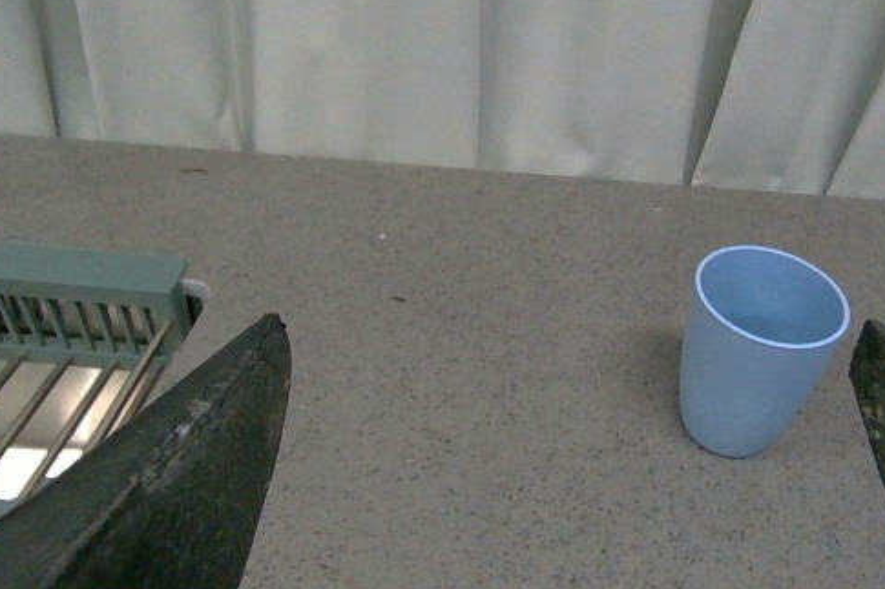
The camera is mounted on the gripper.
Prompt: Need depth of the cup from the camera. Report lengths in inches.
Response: The cup sits about 13.8 inches away.

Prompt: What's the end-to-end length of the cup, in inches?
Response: 4.7 inches, roughly.

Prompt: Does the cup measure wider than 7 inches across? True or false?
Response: false

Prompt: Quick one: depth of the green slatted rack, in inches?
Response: Somewhere near 19.8 inches.

